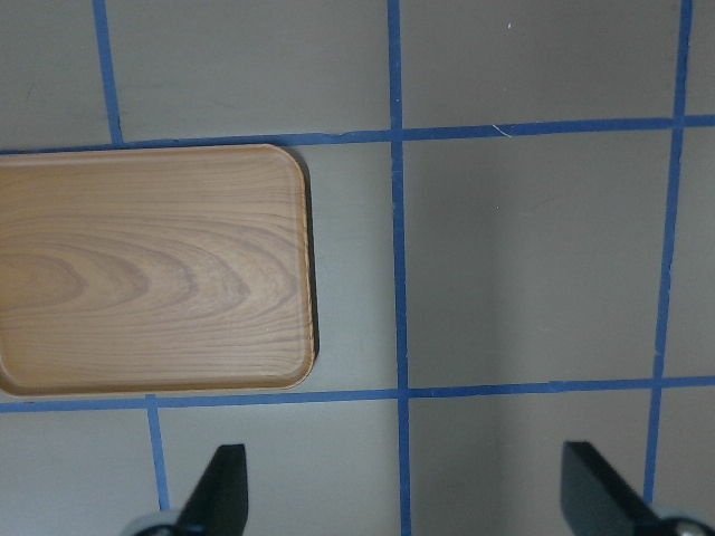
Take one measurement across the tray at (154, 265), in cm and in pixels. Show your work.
True span ≈ 22.4 cm
Edges: (150, 150), (158, 390)
Span in the image = √((158 − 150)² + (390 − 150)²) = 240 px
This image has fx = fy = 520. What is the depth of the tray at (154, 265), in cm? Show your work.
Distance from the camera = focal length × true span ÷ span in the image = 520 × 22.4 ÷ 240 = 48.5 cm
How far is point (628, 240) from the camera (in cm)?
46.6
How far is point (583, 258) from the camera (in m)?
0.47
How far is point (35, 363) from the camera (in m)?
0.49
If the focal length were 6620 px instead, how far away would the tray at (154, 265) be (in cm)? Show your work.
Distance from the camera = focal length × true span ÷ span in the image = 6620 × 22.4 ÷ 240 = 617.9 cm
